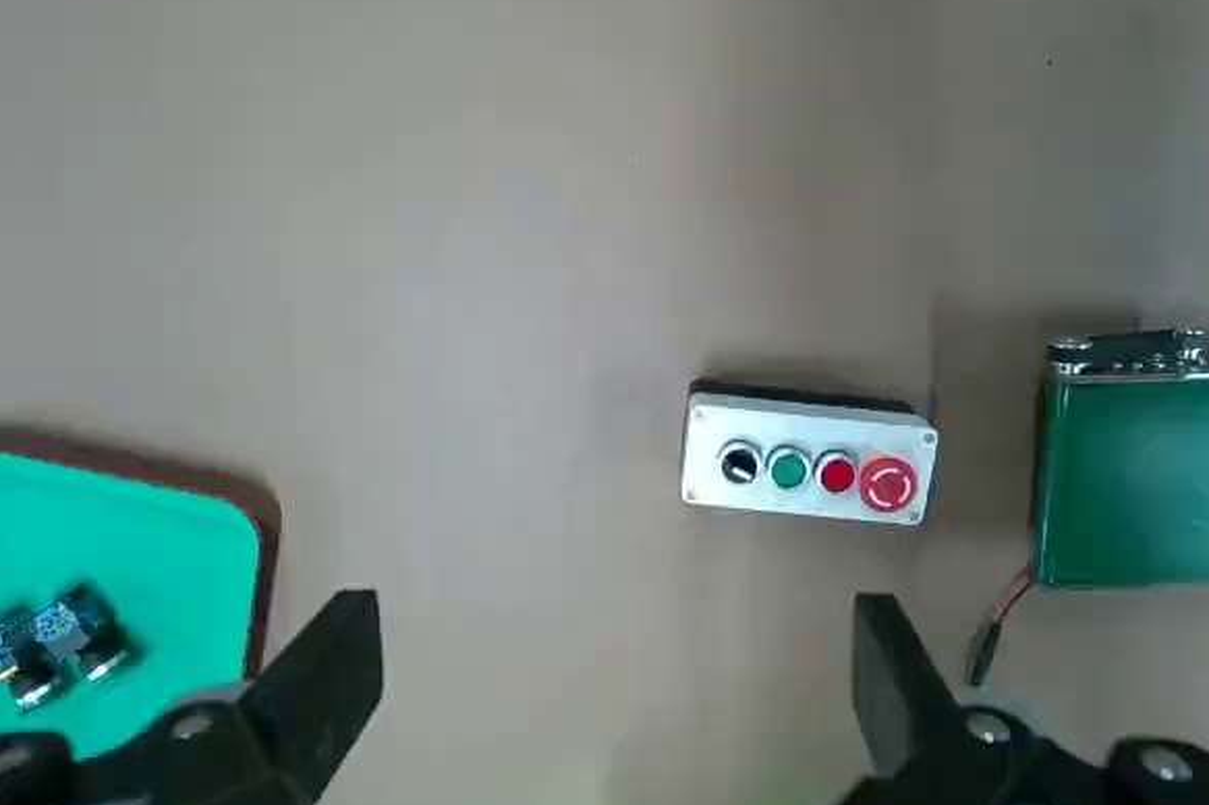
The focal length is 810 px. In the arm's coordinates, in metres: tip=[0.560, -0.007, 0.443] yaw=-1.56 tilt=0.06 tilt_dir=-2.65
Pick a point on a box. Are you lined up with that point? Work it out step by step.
Box: pixel (807, 455)
Going straight down, the gripper lands at: (645, 303)
Error right in the picture ~ 0.110 m
Error up in the picture ~ -0.095 m
Picture right, in the arm's axes = (cos(yaw), sin(yaw)) = (cos(-1.56), sin(-1.56)) = (0.011, -1.000)
Picture up, in the arm's axes = (-sin(yaw), cos(yaw)) = (1.000, 0.011)
Move = error right * picture right + error up * picture up = 0.110 * (0.011, -1.000) + (-0.095) * (1.000, 0.011) = (-0.094, -0.111) m
New position = tip + move = (0.560, -0.007) + (-0.094, -0.111) = (0.466, -0.118) m
Distance to move = sqrt((-0.094)**2 + (-0.111)**2) = 0.145 m
Lined up (within 0.02 m)? 0.145 >= 0.02, so no
